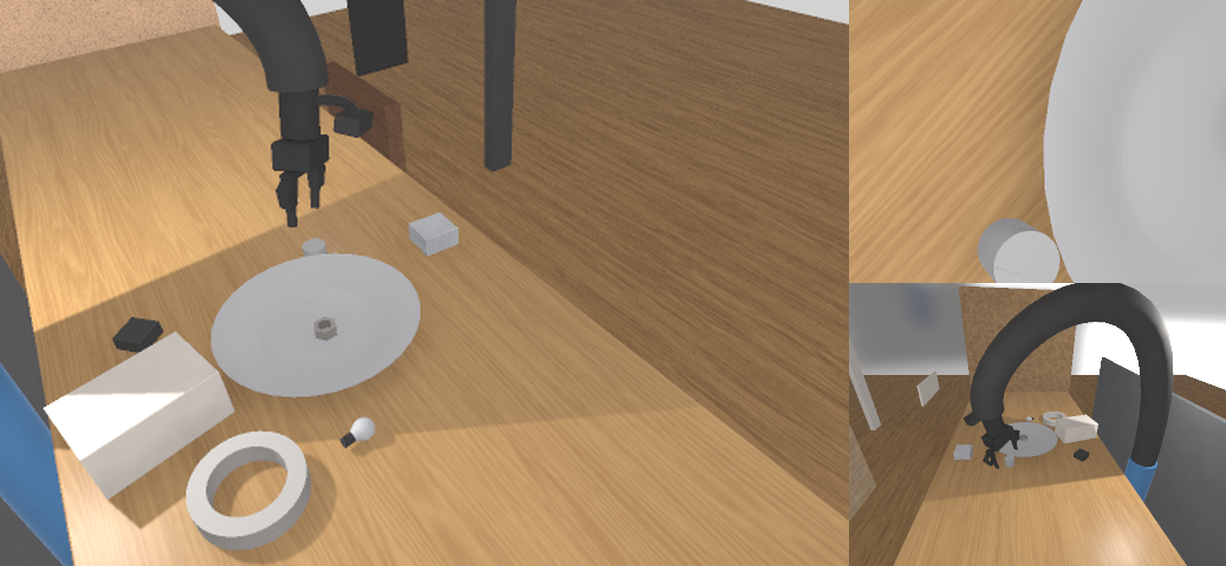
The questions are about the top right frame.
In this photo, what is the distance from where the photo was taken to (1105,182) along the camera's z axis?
0.195 metres

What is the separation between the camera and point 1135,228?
0.682 feet

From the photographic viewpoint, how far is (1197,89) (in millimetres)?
223

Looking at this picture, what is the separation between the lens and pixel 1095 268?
0.600ft

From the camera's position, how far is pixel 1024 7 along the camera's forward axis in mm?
183

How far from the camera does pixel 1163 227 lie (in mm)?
217

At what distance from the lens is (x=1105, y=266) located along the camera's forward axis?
0.188 metres

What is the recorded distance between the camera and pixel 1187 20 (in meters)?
0.217

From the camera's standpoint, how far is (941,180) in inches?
6.54

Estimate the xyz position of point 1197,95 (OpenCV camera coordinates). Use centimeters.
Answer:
(8.4, -2.2, 22.3)

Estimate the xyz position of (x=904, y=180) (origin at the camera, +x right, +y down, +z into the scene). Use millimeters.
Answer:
(-63, 19, 159)
